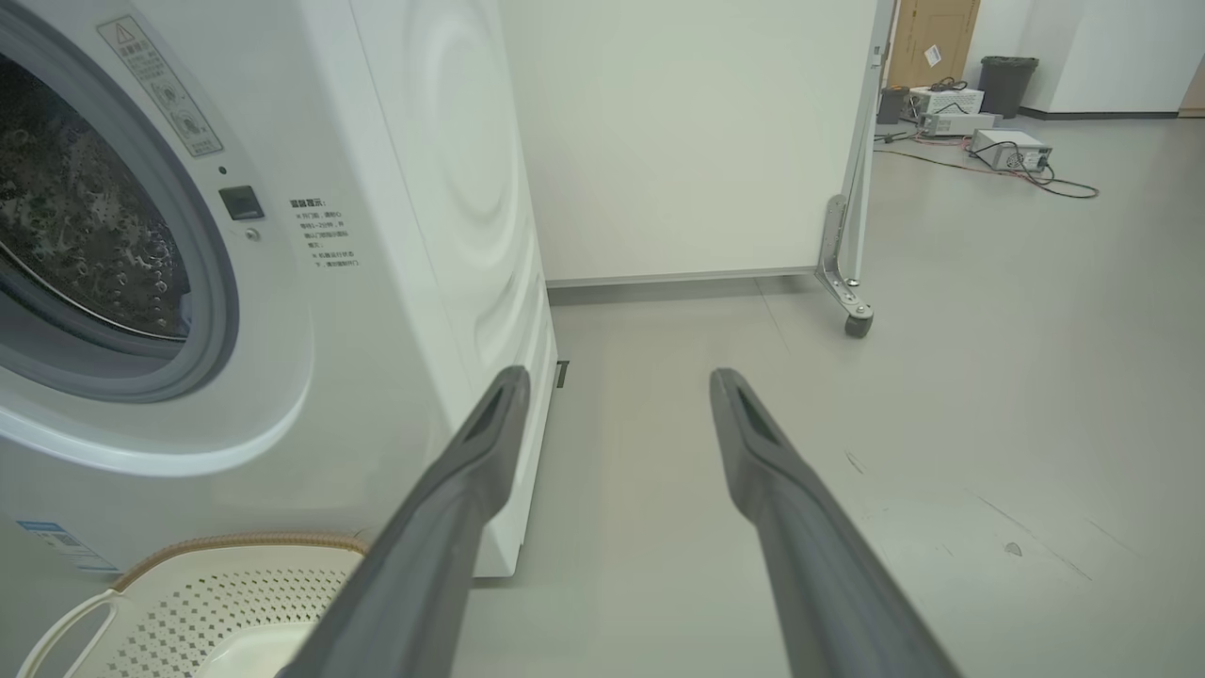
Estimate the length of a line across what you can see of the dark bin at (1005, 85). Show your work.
Real span ≈ 25.4 cm
Edge pixels: (978, 81), (1026, 89)
Span in pixels = √((1026 − 978)² + (89 − 81)²) = 49 px
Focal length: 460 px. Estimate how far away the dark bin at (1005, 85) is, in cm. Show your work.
Distance = focal length × real span ÷ span in pixels = 460 × 25.4 ÷ 49 = 238.4 cm
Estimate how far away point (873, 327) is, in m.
0.921
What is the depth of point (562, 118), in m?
0.828
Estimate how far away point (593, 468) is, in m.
0.681
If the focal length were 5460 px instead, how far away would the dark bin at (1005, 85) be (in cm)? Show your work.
Distance = focal length × real span ÷ span in pixels = 5460 × 25.4 ÷ 49 = 2830.3 cm
